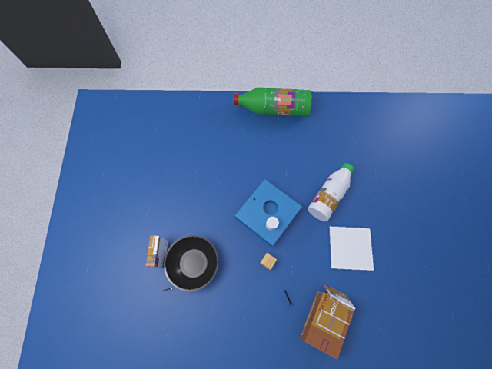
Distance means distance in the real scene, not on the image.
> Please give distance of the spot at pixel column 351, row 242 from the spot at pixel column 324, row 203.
120 mm
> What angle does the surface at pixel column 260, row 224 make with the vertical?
90°
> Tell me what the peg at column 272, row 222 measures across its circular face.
26 mm
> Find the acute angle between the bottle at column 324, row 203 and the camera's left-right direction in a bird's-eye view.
54°
